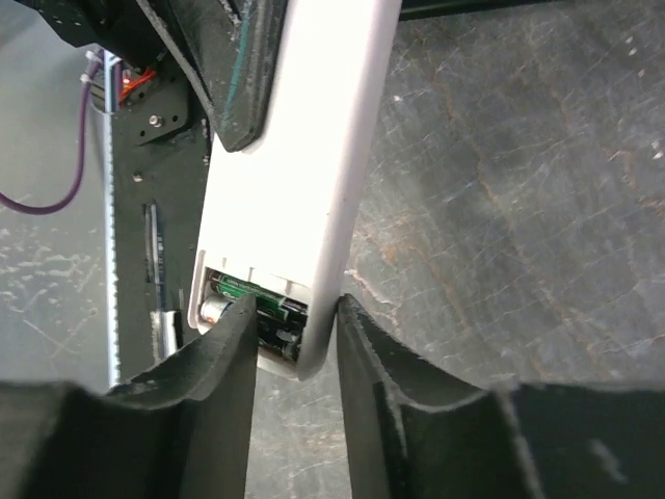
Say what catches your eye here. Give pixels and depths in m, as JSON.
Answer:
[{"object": "remote", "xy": [310, 157], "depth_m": 0.131}]

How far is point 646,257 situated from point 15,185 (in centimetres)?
59.0

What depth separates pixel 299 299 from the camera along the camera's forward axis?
0.443 feet

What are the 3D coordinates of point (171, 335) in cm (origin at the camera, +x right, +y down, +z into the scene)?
(-13.2, 7.1, 36.1)

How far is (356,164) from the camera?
129 mm

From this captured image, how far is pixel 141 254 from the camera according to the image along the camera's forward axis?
1.267 ft

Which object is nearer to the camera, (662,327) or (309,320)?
(309,320)

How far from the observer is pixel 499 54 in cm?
28.7

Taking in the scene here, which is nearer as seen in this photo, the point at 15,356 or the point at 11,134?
the point at 15,356

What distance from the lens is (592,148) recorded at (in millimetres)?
258

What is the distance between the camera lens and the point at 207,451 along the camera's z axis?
0.198 feet

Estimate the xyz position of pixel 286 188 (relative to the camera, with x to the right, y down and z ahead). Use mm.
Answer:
(-14, -18, 135)

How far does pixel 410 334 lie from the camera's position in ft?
0.930

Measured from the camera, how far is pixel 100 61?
1.476ft

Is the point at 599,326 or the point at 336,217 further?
the point at 599,326

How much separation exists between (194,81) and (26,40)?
0.552 meters

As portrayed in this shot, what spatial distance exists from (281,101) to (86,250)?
36.6 cm

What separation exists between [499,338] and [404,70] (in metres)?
0.186
